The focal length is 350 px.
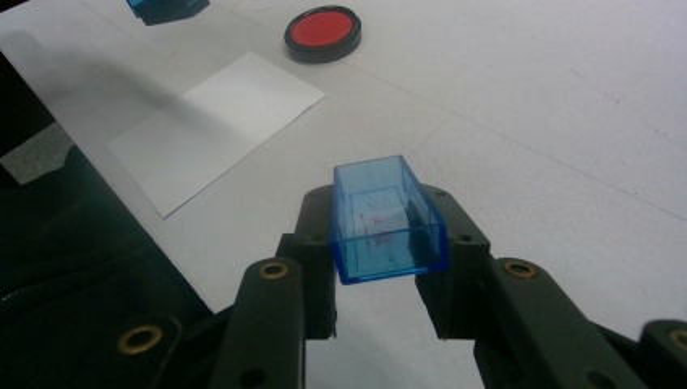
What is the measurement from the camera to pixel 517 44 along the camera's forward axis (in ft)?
0.922

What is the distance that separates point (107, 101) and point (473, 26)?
1.084ft

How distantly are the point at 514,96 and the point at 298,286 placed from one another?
24.1 centimetres

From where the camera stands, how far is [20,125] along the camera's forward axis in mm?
1157

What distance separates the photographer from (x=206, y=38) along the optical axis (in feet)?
1.157

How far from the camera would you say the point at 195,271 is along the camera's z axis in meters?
0.206

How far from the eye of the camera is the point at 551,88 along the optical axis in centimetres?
24.9

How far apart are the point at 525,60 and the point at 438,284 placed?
0.836 ft

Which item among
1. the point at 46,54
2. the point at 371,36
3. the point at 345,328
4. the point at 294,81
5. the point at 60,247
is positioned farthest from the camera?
the point at 46,54

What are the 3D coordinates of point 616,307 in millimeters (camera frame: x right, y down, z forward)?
(129, 53, 164)

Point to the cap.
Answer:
[386,221]

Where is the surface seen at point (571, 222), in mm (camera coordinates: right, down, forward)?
(125, 16, 191)

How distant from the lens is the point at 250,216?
8.77 inches

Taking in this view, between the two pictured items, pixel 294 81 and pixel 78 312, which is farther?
pixel 294 81

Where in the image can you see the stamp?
(166, 7)

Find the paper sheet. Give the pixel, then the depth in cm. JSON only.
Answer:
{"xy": [217, 125], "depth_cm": 27.5}

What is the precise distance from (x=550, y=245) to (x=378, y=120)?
0.135 meters

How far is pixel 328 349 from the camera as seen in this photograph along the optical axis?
172mm

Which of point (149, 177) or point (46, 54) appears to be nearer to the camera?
point (149, 177)

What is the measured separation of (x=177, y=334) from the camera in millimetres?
58
